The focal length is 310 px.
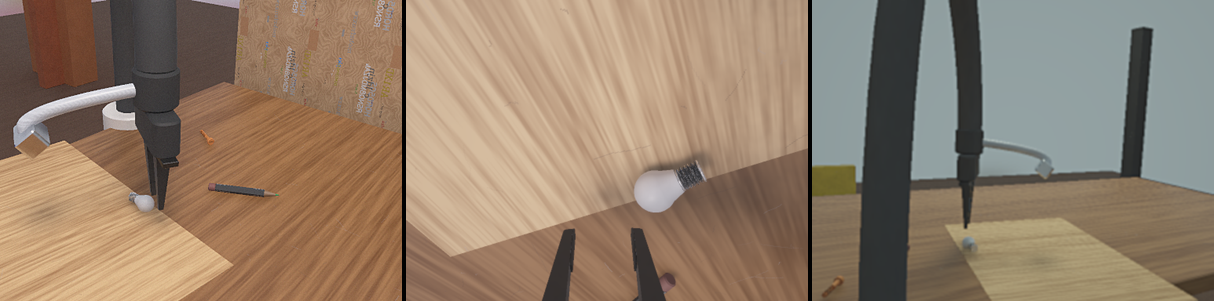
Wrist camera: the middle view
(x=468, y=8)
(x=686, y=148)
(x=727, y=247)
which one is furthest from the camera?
(x=727, y=247)

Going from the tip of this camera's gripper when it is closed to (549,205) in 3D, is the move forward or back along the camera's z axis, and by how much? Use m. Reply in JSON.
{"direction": "forward", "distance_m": 0.030}

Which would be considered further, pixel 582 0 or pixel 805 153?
pixel 805 153

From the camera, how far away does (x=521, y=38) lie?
11.9 centimetres

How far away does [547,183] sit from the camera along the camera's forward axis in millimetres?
164

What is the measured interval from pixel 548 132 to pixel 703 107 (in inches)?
2.86

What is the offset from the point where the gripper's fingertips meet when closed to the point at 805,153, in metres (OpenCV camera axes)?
(0.106, -0.037, 0.017)

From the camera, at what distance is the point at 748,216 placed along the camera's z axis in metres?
0.188

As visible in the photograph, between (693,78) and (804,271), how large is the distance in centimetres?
19.0

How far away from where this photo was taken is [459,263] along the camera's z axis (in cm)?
20.4

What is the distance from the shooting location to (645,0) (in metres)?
0.113

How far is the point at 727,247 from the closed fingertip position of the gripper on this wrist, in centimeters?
10.7

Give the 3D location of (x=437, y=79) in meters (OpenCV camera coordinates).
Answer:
(-0.070, -0.029, 0.127)

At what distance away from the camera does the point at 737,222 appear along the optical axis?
191 millimetres

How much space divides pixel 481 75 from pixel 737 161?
0.131 metres

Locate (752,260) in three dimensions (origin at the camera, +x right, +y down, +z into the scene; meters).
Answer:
(0.103, 0.078, 0.216)

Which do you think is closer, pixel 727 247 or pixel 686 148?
pixel 686 148

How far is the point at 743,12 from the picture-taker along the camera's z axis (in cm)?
11.7

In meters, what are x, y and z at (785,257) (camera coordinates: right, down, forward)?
(0.125, 0.075, 0.216)

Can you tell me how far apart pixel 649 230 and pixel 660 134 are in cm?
7.2

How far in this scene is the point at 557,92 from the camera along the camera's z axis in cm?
13.3

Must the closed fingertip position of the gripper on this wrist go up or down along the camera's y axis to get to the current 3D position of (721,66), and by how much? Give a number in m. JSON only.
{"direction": "up", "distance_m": 0.074}

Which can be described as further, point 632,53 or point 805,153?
point 805,153

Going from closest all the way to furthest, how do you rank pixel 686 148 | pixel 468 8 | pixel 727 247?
pixel 468 8, pixel 686 148, pixel 727 247

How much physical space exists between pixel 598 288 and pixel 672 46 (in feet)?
0.600

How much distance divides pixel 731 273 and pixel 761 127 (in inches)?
5.08

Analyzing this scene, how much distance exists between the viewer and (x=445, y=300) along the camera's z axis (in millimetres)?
229
